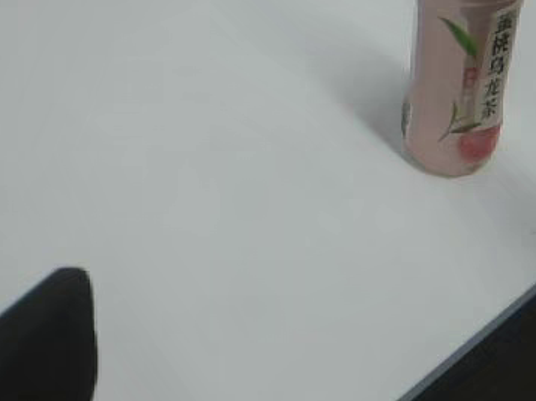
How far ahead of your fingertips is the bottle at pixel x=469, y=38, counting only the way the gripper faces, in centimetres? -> 28.2
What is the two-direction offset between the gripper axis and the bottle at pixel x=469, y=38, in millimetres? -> right 83 / down 33
